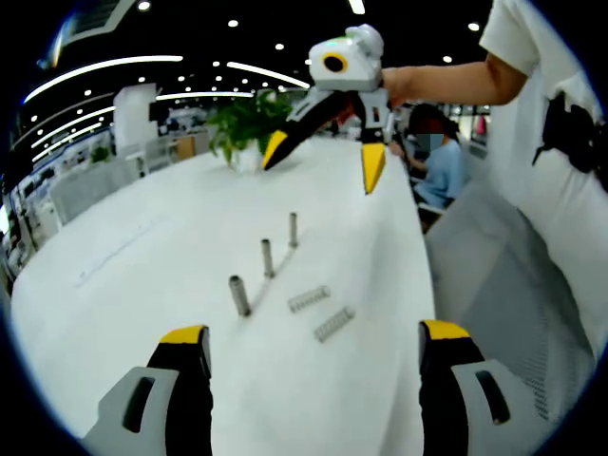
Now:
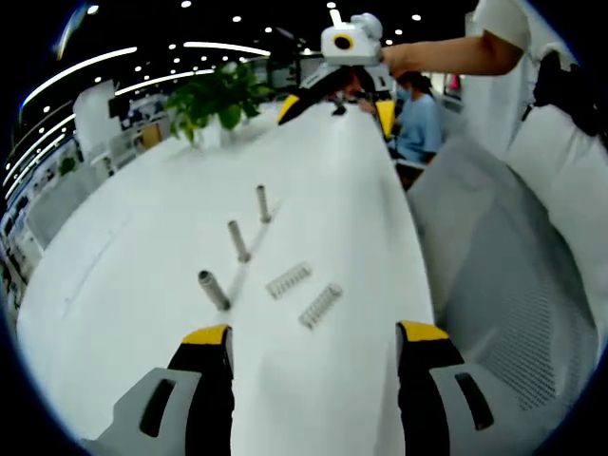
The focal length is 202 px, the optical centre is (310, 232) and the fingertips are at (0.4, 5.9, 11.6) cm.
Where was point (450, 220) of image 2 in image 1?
[461, 262]
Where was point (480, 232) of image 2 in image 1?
[487, 273]
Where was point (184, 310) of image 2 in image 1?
[206, 309]
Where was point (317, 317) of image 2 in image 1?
[330, 333]
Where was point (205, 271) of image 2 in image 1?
[236, 276]
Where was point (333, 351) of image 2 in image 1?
[341, 364]
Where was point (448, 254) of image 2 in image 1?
[457, 293]
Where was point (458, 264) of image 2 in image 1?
[465, 303]
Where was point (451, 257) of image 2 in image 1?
[459, 296]
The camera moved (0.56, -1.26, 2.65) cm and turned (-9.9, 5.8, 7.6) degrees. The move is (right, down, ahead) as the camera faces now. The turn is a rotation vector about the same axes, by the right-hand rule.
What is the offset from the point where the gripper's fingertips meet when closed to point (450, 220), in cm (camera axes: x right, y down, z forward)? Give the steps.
Same point in image 1: (461, 262)
Lens distortion: too large to triangulate
Depth ≈ 24.4 cm
Right of the camera ≈ 20.5 cm
Down from the camera ≈ -1.7 cm
Offset = (right, down, depth) − fingertips = (20.5, -1.7, 24.4) − (0.4, 5.9, 11.6) = (20.1, -7.6, 12.8) cm
Would closing now pinch that exact spot? no
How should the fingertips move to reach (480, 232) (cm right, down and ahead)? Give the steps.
Same point in image 1: (487, 273)
Lens distortion: too large to triangulate
Depth ≈ 19.5 cm
Right of the camera ≈ 22.1 cm
Down from the camera ≈ 0.0 cm
Offset = (right, down, depth) − fingertips = (22.1, 0.0, 19.5) − (0.4, 5.9, 11.6) = (21.7, -5.9, 7.9) cm
Would closing now pinch that exact spot? no
